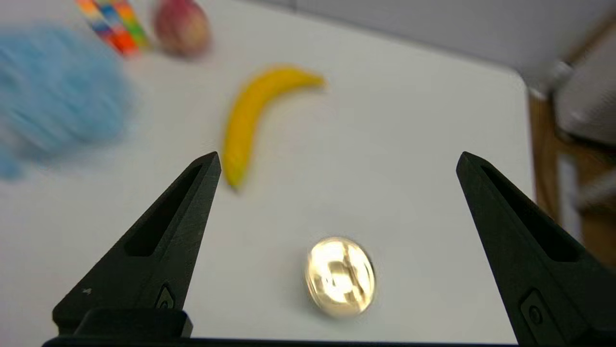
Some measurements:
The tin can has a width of 6cm.
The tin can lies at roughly 29cm from the camera.
